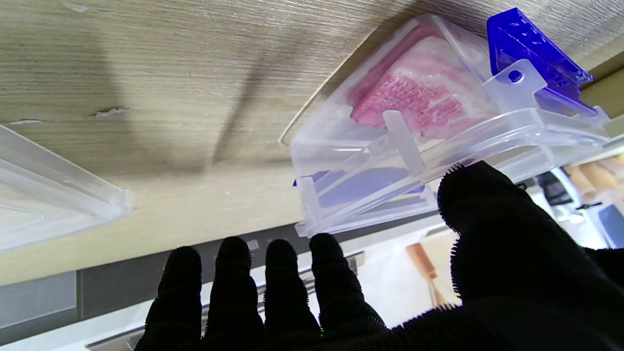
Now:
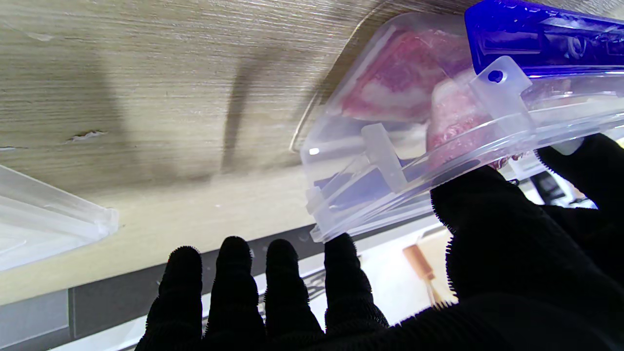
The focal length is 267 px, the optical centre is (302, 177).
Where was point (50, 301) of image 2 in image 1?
[59, 281]
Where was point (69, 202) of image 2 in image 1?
[87, 179]
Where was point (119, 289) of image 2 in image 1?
[126, 273]
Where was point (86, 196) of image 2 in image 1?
[102, 175]
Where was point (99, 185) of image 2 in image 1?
[116, 164]
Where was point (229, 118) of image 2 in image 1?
[247, 102]
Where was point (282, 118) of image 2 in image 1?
[298, 104]
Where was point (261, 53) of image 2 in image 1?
[284, 35]
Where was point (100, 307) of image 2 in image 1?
[107, 290]
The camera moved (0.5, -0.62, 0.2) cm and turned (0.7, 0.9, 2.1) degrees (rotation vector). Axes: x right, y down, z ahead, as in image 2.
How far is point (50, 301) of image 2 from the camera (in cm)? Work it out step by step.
Match in image 1: (59, 281)
Lens distortion: small
With the camera's turn undone = (59, 281) rotated by (-0.7, -0.9, -2.1) degrees = (54, 295)
Disparity in y = 295 - 301 = -6 px, too small to triangulate
Estimated depth ≈ 36.2 cm
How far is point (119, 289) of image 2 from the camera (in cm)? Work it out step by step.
Match in image 1: (126, 273)
Lens distortion: small
With the camera's turn undone = (126, 273) rotated by (-0.7, -0.9, -2.1) degrees = (123, 284)
Disparity in y = 284 - 289 = -5 px, too small to triangulate
Estimated depth ≈ 39.4 cm
